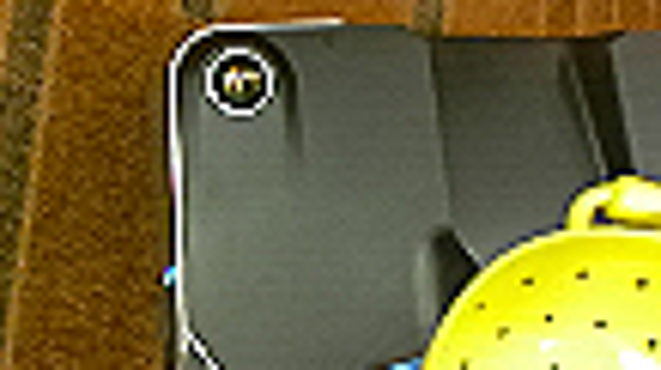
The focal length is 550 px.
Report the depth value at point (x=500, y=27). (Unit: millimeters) about 847 millimeters
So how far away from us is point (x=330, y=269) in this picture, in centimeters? about 43.8 centimeters
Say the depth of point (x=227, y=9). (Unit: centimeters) about 73.2 centimeters
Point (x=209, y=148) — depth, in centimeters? about 43.7 centimeters
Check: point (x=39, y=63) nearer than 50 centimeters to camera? nope
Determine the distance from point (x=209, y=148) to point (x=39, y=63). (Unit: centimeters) about 36.5 centimeters
